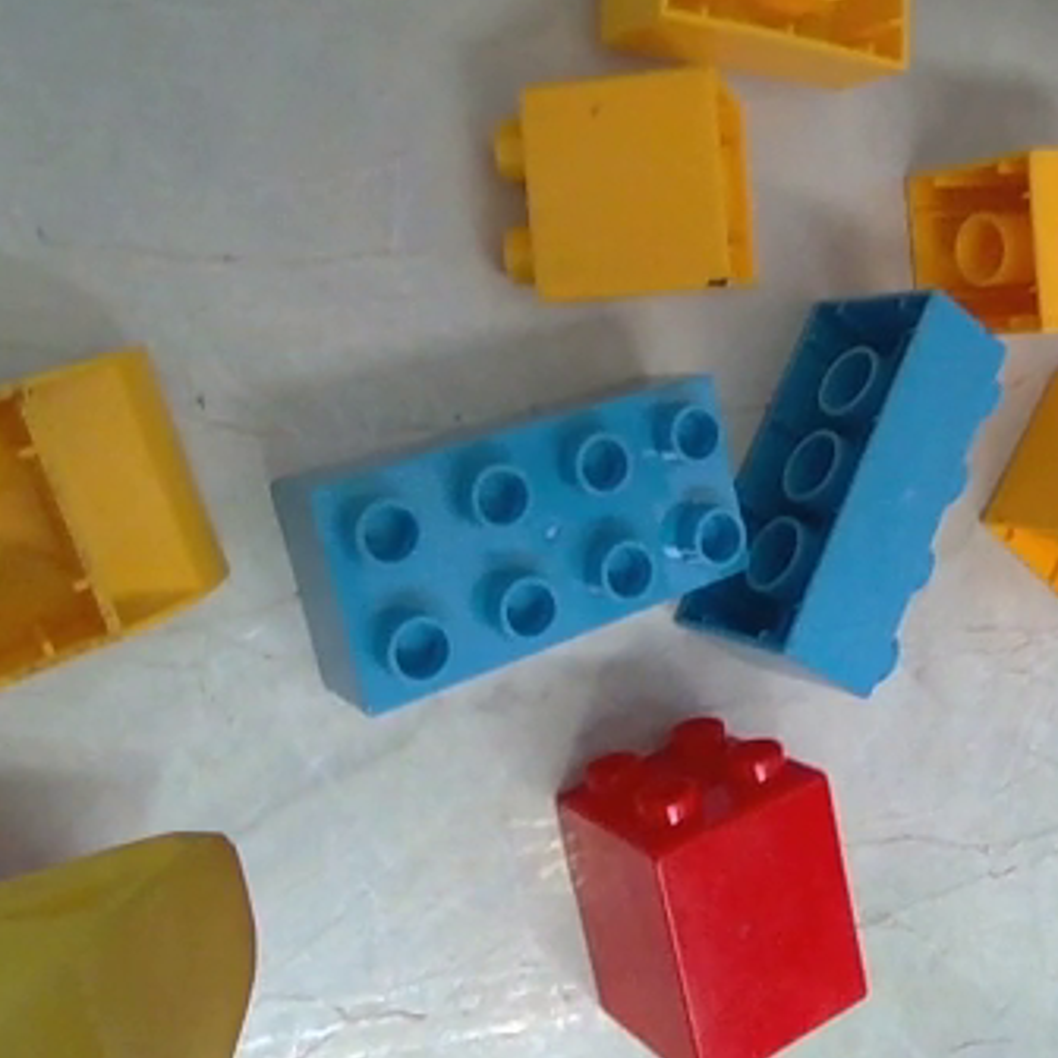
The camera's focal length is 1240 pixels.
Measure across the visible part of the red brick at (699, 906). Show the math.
Physical size ≈ 4.3 cm
Endpoints: (582, 933), (844, 874)
Apparent size = √((844 − 582)² + (933 − 874)²) = 269 px
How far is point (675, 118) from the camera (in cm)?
17.5
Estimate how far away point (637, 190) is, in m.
0.177
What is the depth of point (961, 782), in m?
0.247
